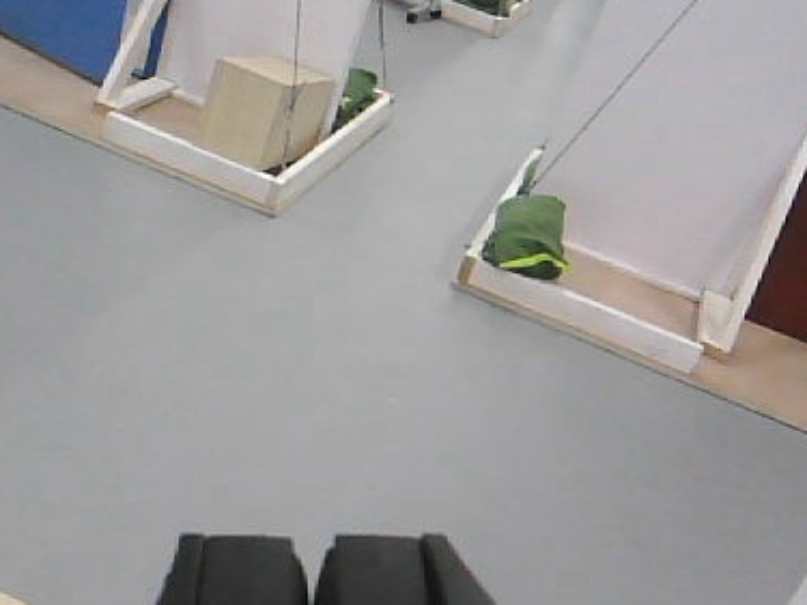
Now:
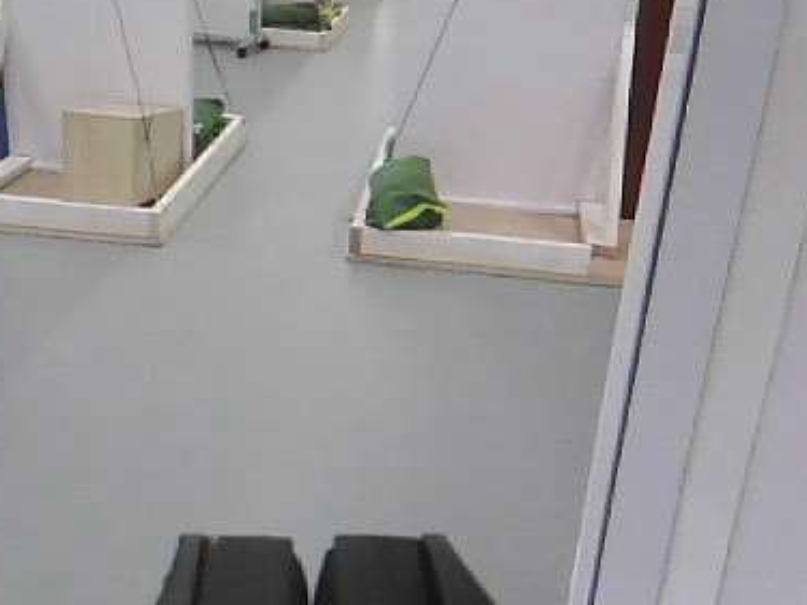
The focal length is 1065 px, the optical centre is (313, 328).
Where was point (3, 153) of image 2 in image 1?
[150, 72]
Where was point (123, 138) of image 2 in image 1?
[268, 101]
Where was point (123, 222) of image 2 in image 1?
[245, 183]
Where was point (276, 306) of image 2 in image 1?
[368, 319]
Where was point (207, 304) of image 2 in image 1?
[302, 296]
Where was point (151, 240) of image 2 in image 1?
[267, 208]
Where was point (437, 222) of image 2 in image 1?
[553, 276]
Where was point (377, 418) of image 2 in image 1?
[433, 476]
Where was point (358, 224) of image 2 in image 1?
[473, 254]
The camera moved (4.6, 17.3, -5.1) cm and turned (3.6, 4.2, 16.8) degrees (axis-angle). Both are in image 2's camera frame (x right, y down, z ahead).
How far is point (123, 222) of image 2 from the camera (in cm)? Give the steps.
Same point in image 1: (245, 183)
Lens distortion: small
With the camera's turn undone = (245, 183) rotated by (-3.6, -4.2, -16.8) degrees = (138, 286)
Parallax in y = 286 - 222 = 64 px
Pixels from centre = 286 - 328 = -42 px
Depth = (focal length · move down - pixels from centre · move ahead) / parallax = (1065 · 17.3 - (-42) · (-5.1)) / 64 = (18424.5 - 214.2) / 64 = 18210.3 / 64 = 284.5 cm
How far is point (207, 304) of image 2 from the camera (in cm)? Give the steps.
Same point in image 1: (302, 296)
Lens distortion: small
With the camera's turn undone = (302, 296) rotated by (-3.6, -4.2, -16.8) degrees = (226, 378)
Parallax in y = 378 - 304 = 74 px
Pixels from centre = 378 - 328 = 50 px
Depth = (focal length · move down - pixels from centre · move ahead) / parallax = (1065 · 17.3 - 50 · (-5.1)) / 74 = (18424.5 - (-255)) / 74 = 18679.5 / 74 = 252.4 cm
